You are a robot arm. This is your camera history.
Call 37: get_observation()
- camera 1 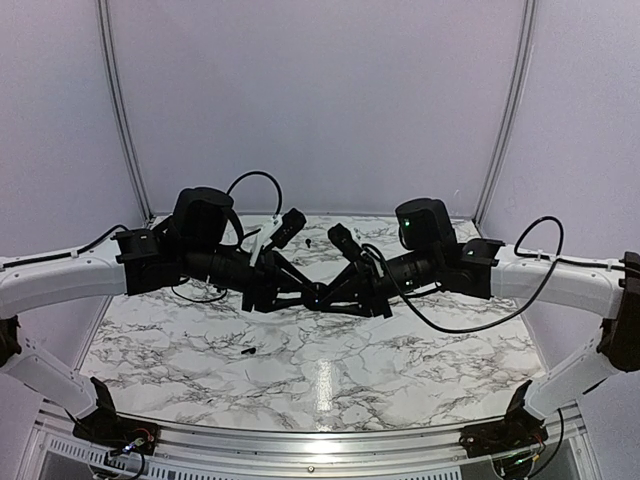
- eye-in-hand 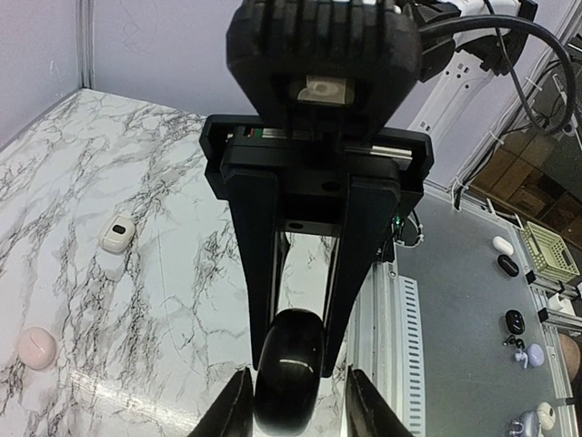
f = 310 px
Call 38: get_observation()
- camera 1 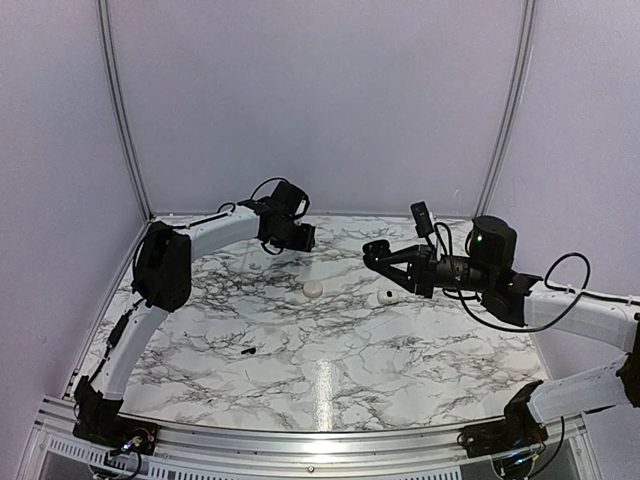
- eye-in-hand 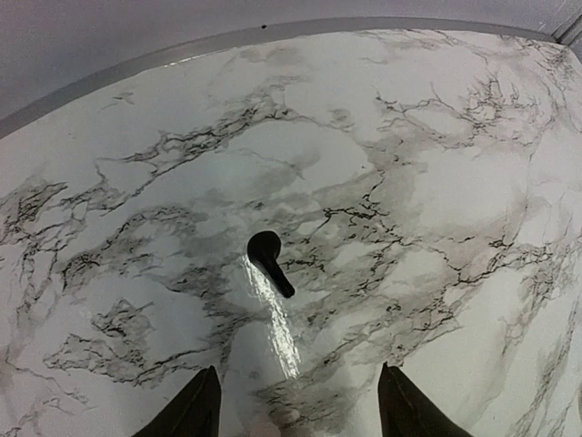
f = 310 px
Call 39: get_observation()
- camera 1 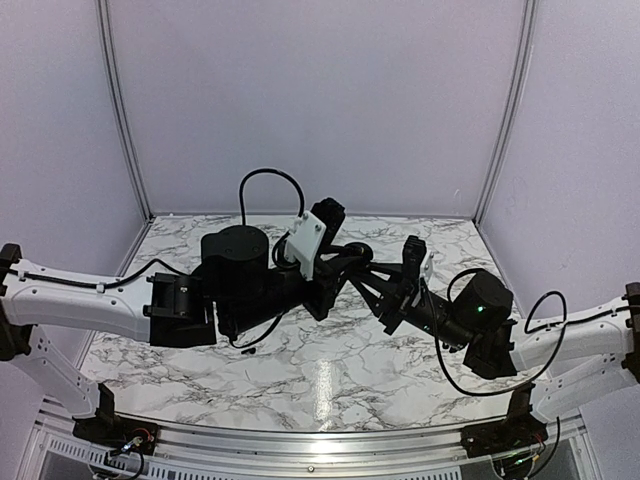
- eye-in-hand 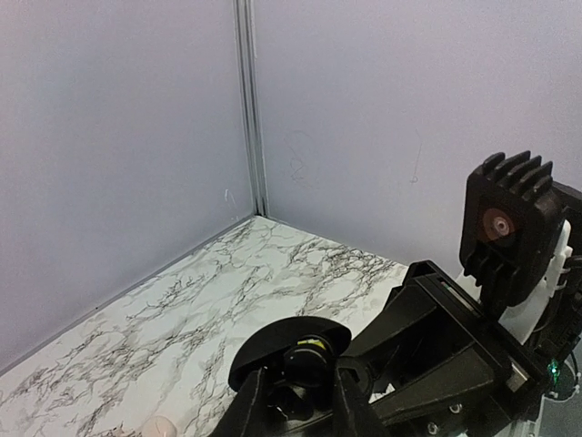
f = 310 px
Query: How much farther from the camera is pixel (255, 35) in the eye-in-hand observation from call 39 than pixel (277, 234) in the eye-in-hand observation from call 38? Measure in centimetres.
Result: 54 cm.
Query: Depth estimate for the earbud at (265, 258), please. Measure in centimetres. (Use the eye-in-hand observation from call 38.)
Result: 14 cm.
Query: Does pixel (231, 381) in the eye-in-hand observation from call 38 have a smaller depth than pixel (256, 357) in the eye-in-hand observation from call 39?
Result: No.
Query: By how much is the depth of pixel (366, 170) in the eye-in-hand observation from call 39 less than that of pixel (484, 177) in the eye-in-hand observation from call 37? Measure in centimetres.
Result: 177 cm.
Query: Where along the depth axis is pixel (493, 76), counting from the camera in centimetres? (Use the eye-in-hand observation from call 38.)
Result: 22 cm.
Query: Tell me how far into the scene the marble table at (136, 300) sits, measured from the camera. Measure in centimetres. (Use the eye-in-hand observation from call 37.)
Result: 34 cm.
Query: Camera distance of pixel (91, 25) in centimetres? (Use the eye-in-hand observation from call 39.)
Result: 41 cm.
